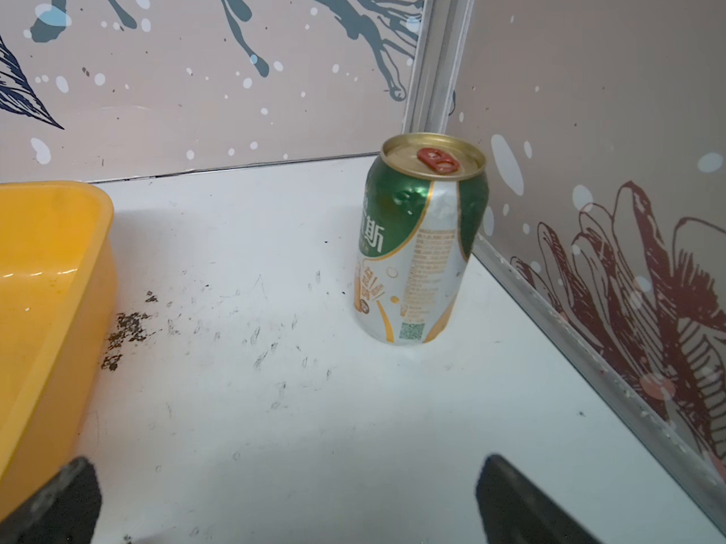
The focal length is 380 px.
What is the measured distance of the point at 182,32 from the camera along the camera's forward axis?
0.367 meters

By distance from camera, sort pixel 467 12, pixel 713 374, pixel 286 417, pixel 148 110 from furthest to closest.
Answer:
pixel 467 12 → pixel 148 110 → pixel 713 374 → pixel 286 417

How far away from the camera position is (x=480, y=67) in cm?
42.0

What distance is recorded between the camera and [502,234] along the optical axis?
16.82 inches

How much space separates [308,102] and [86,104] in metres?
0.252

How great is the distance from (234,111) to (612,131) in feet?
1.168

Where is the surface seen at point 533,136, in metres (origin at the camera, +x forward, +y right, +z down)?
(0.367, 0.143, -0.111)

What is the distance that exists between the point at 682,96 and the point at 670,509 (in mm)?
208

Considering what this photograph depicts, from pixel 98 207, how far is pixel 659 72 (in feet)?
1.212

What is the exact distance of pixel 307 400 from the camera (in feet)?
0.741

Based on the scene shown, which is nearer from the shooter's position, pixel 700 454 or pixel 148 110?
pixel 700 454

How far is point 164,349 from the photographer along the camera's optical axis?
233 mm

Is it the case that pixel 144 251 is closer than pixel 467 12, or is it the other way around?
pixel 144 251

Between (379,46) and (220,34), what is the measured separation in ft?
0.602

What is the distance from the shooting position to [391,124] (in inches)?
20.23

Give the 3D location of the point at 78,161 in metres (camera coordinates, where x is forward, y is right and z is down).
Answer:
(0.386, -0.330, -0.120)

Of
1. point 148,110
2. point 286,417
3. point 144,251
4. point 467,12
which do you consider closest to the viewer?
point 286,417

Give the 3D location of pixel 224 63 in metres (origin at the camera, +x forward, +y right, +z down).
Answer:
(0.398, -0.155, -0.217)

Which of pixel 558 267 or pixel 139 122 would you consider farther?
pixel 139 122

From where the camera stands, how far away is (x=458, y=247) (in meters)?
0.216

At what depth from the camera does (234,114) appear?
0.430m

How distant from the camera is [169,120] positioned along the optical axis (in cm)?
40.5

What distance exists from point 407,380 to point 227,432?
11.1cm
